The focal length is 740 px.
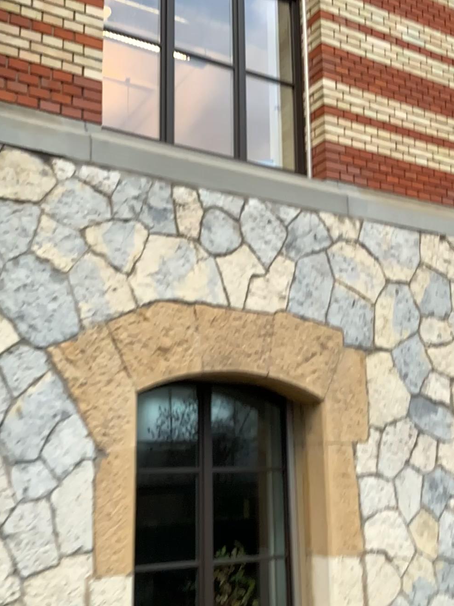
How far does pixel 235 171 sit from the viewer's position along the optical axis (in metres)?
4.84

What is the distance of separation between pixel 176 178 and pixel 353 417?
1.93 metres

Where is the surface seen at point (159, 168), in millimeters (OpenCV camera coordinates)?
(-415, -826, 4557)

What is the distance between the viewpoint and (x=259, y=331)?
15.2 ft

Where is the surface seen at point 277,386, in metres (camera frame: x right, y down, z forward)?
(0.32, 0.54, 4.74)

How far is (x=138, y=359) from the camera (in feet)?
13.8

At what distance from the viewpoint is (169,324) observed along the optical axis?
4.34m

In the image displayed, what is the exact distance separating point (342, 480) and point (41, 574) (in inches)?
77.6

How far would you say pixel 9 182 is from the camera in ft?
13.3

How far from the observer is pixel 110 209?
14.2ft

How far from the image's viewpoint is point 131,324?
13.8 ft

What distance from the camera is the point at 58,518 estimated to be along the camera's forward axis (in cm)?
378

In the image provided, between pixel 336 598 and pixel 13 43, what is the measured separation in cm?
384

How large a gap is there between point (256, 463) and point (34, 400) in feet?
5.62

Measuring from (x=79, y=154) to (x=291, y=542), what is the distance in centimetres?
280

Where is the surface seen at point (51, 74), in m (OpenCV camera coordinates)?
(-1.04, -1.35, 4.41)

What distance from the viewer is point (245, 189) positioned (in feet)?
15.9
